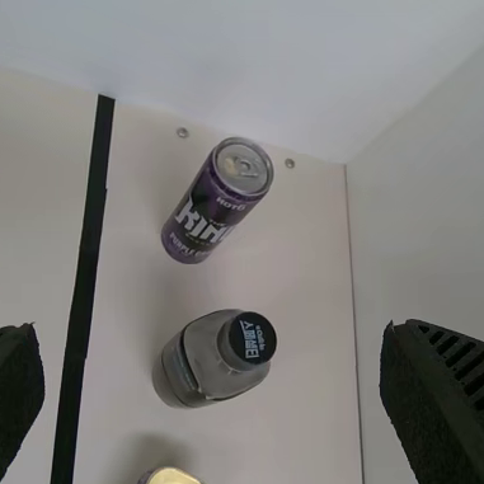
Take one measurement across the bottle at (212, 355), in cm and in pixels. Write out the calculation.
True span ~ 6.4 cm
Opposite edges: (195, 320), (233, 396)
Span in pixels = sqrt((233 - 195)**2 + (396 - 320)**2) = 85 px
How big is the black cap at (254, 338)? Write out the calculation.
True span ~ 3.6 cm
Opposite edges: (229, 330), (276, 346)
Span in pixels = sqrt((276 - 229)**2 + (346 - 330)**2) = 50 px
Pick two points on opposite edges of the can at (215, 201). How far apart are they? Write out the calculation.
True span ~ 5.3 cm
Opposite edges: (190, 185), (241, 218)
Span in pixels = sqrt((241 - 190)**2 + (218 - 185)**2) = 61 px
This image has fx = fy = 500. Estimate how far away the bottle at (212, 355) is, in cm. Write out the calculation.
Depth = focal length * true span / span in pixels = 500 * 6.4 / 85 = 37.6 cm
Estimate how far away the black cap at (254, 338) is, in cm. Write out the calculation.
Depth = focal length * true span / span in pixels = 500 * 3.6 / 50 = 36.0 cm
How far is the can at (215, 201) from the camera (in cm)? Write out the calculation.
Depth = focal length * true span / span in pixels = 500 * 5.3 / 61 = 43.4 cm
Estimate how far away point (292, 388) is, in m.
0.54
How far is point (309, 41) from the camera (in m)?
0.48
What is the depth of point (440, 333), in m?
0.10
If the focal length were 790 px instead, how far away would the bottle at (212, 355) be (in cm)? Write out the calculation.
Depth = focal length * true span / span in pixels = 790 * 6.4 / 85 = 59.5 cm
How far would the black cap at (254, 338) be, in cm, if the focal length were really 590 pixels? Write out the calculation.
Depth = focal length * true span / span in pixels = 590 * 3.6 / 50 = 42.5 cm
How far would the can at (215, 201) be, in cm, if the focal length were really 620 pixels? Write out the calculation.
Depth = focal length * true span / span in pixels = 620 * 5.3 / 61 = 53.9 cm
